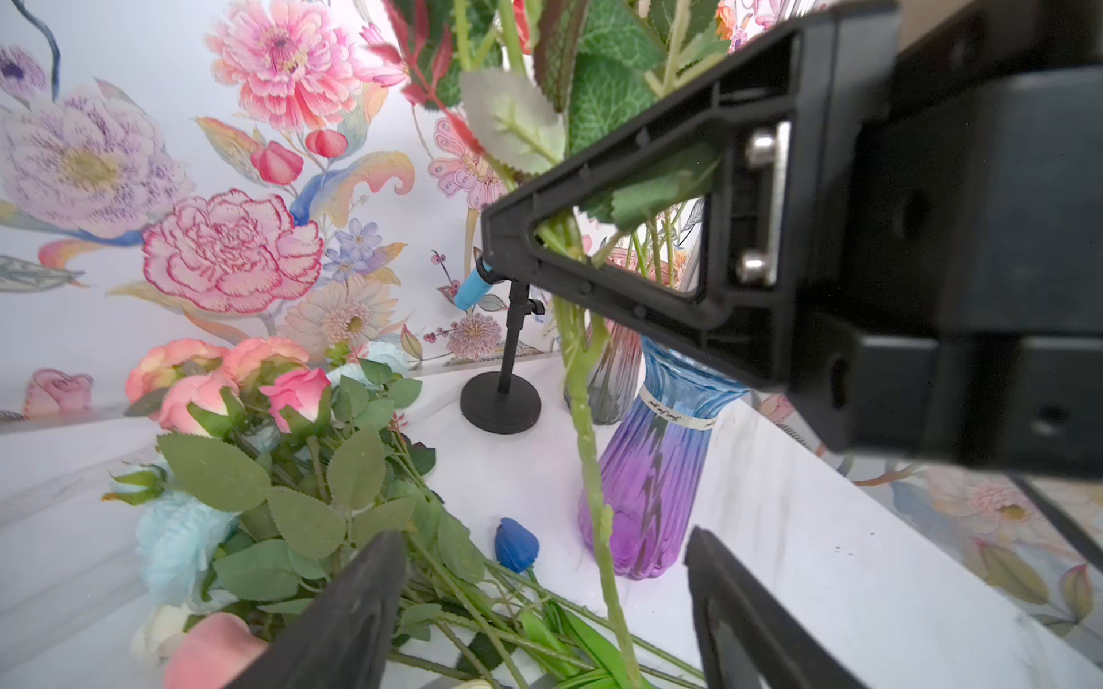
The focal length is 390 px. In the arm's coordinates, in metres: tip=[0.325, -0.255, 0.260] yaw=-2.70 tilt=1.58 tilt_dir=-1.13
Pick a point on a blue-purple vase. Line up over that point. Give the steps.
Blue-purple vase: at (650, 489)
Going straight down, the gripper lands: below the picture
Offset right in the picture ≈ 0.122 m
Offset up in the picture ≈ 0.176 m
Picture right, in the arm's axes = (cos(yaw), sin(yaw)) = (cos(-2.70), sin(-2.70)) = (-0.904, -0.427)
Picture up, in the arm's axes = (-sin(yaw), cos(yaw)) = (0.427, -0.904)
Move = offset right × picture right + offset up × picture up = 0.122 × (-0.904, -0.427) + 0.176 × (0.427, -0.904) = (-0.035, -0.211) m
Target = tip + move = (0.325, -0.255) + (-0.035, -0.211) = (0.290, -0.466) m
Distance to move = √((-0.035)² + (-0.211)²) = 0.214 m
Lined up already (within 0.02 m)? 0.214 ≥ 0.02, so no
